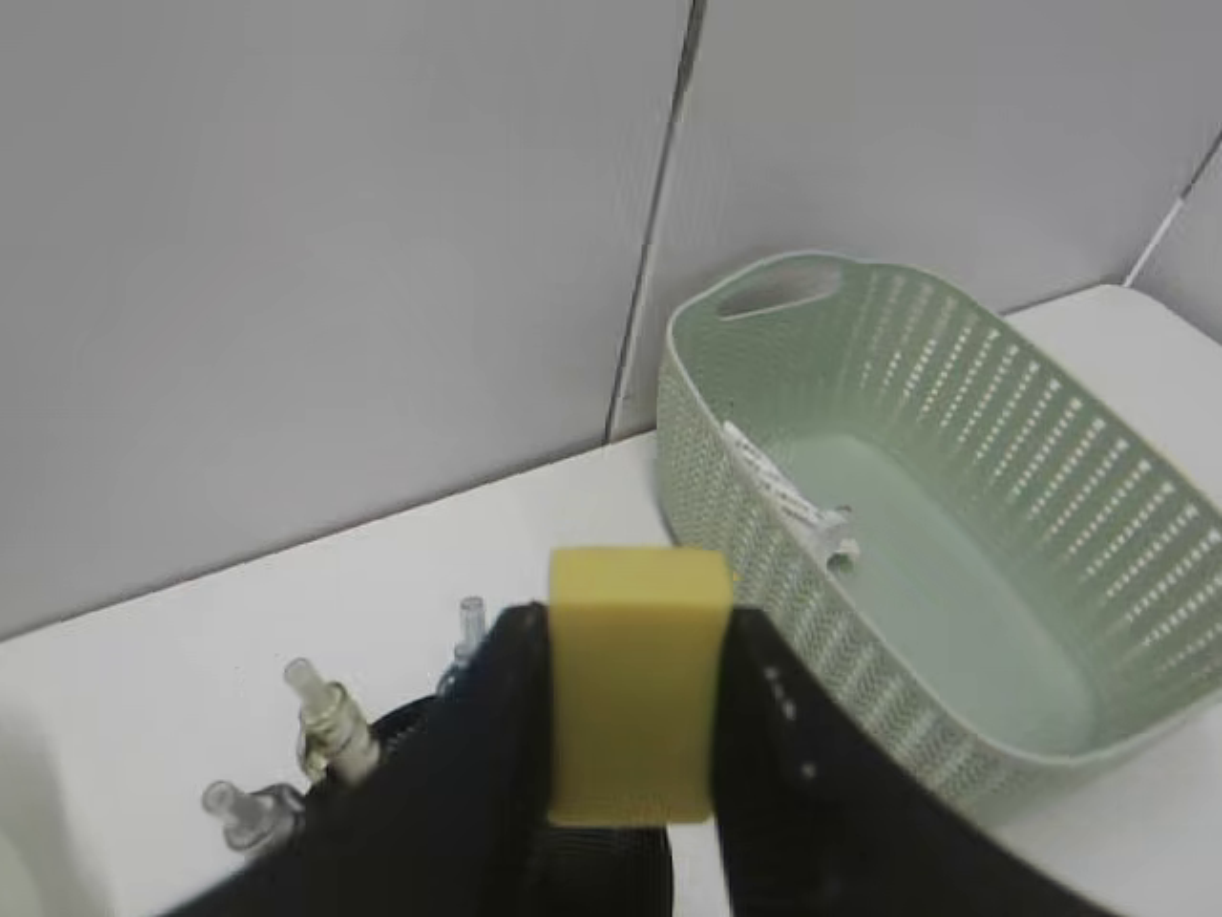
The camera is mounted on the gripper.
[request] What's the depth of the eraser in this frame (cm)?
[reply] Approx. 10.9 centimeters
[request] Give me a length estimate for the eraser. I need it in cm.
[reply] Approx. 3.4 centimeters
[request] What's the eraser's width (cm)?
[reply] Approx. 1.8 centimeters
